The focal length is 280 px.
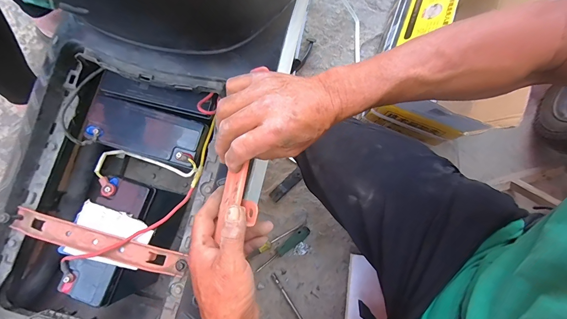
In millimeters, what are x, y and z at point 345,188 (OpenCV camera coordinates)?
(106, 50, 485)

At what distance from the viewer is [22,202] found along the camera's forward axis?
16.46 inches

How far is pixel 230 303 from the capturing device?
26.1 cm

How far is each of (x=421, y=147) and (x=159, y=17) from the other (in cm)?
43.1

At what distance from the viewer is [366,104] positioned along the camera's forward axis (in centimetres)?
29.5

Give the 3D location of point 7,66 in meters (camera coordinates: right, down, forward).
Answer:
(-0.592, -0.200, 0.605)

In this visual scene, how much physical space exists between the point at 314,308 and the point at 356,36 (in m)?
0.762

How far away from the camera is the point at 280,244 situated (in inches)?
28.27

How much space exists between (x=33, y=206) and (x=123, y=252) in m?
0.161

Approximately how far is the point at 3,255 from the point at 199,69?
15.59 inches

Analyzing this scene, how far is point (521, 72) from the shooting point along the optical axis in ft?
0.890

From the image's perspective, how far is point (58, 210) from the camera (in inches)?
19.43

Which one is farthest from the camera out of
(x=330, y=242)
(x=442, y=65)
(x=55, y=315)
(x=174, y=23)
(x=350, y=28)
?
(x=350, y=28)

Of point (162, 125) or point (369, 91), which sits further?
point (162, 125)

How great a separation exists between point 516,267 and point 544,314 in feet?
0.203

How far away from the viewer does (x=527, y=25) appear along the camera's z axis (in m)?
0.263

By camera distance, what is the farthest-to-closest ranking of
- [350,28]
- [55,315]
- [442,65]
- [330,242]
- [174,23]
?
[350,28], [330,242], [55,315], [174,23], [442,65]

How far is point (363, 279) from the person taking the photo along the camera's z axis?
2.145ft

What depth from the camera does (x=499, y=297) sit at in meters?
0.292

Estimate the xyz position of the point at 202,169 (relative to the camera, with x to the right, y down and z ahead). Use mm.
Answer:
(-124, 16, 434)

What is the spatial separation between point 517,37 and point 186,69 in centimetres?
38.0

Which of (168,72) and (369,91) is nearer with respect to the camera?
(369,91)
